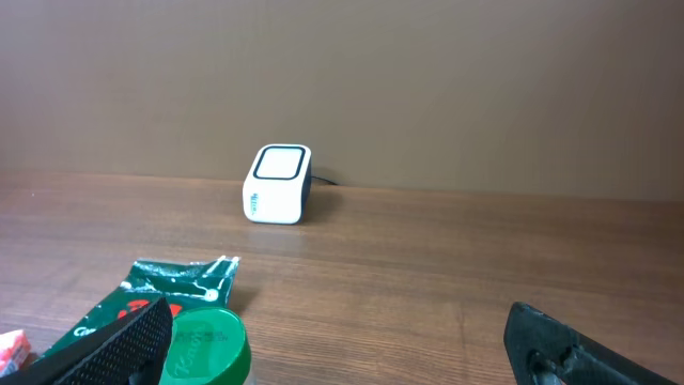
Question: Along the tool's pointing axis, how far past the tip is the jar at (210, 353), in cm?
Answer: 4

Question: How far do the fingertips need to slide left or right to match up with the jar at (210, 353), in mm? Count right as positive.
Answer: -60

